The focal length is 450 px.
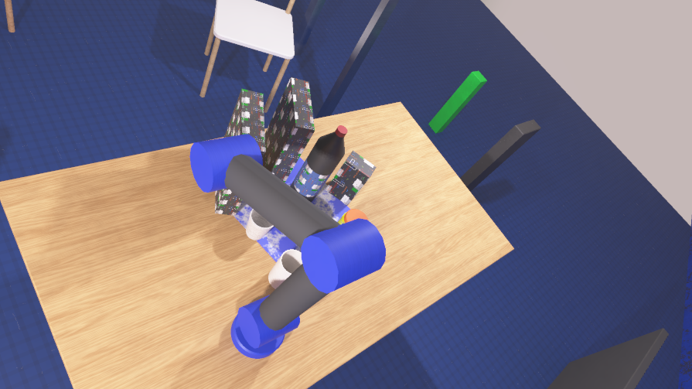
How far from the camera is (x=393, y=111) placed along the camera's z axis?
1941 mm

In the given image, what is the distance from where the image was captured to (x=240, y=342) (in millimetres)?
1083

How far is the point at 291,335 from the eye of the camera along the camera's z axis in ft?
3.89

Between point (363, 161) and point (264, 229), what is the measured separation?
0.40m

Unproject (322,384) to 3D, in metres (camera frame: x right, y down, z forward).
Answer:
(-0.106, 0.843, 2.016)

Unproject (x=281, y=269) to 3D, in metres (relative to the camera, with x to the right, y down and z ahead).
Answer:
(-0.165, 0.193, 1.170)

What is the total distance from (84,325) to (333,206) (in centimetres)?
76.9

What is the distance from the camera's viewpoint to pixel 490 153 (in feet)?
8.56

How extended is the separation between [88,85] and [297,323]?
6.513 ft

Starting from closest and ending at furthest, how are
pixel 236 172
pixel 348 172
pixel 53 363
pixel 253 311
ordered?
pixel 236 172 → pixel 253 311 → pixel 348 172 → pixel 53 363

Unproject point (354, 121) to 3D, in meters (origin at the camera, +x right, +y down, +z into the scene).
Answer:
(0.033, -0.286, 1.789)

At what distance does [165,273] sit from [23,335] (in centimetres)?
93.5

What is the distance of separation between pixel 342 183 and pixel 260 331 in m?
0.60

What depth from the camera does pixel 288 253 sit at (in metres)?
1.22

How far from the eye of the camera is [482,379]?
240.2cm

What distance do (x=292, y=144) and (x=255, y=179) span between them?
1.369 feet

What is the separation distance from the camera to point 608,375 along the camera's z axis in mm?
2170

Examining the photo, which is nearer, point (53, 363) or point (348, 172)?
point (348, 172)

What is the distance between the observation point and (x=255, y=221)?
1.31 m

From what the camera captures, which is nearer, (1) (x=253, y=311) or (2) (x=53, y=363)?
(1) (x=253, y=311)

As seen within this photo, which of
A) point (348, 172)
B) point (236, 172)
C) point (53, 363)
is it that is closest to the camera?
point (236, 172)

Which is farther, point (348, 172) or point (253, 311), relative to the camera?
point (348, 172)

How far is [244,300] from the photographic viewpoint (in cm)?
118.3
